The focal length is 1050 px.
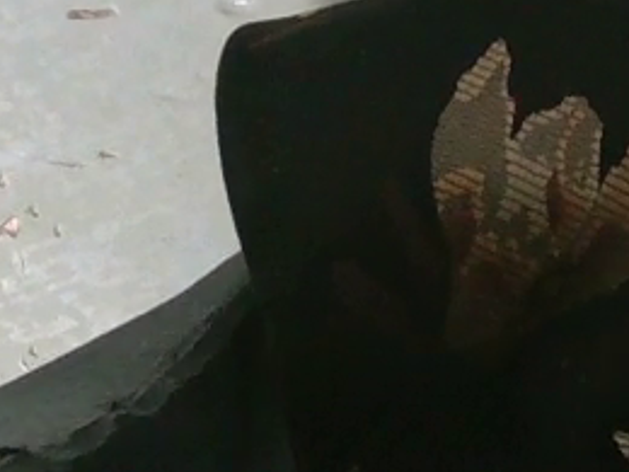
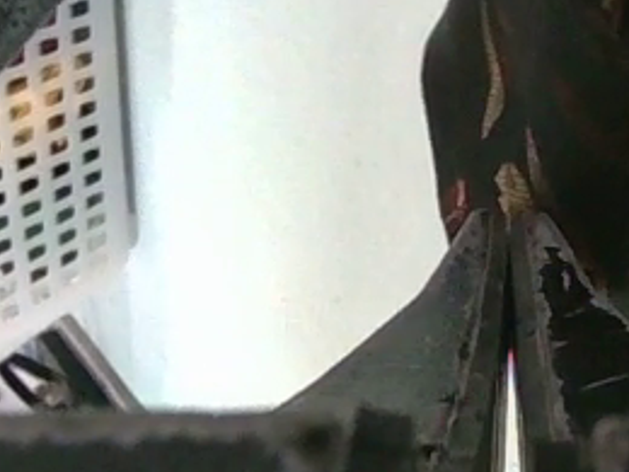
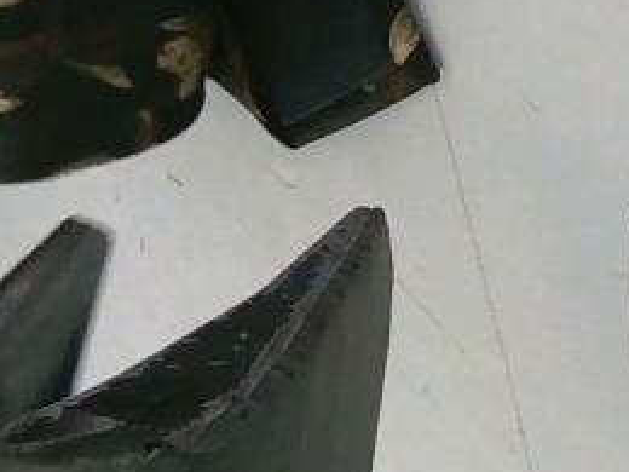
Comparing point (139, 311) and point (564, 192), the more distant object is point (139, 311).
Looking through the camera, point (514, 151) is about twenty-three centimetres away.
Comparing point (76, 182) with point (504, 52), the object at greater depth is point (76, 182).
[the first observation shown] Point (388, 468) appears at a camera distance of twelve centimetres.
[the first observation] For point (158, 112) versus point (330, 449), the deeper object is point (158, 112).
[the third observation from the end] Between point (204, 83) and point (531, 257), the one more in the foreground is point (531, 257).
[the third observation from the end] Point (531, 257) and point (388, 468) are three centimetres apart.
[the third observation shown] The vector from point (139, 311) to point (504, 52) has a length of twenty centimetres.
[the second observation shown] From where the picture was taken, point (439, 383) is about nine centimetres away.
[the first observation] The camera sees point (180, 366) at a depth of ten centimetres.
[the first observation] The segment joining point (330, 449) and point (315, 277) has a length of two centimetres.
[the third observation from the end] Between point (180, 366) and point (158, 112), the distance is six centimetres.
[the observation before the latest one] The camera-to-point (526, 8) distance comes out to fourteen centimetres.
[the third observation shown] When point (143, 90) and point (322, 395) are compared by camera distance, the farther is point (143, 90).
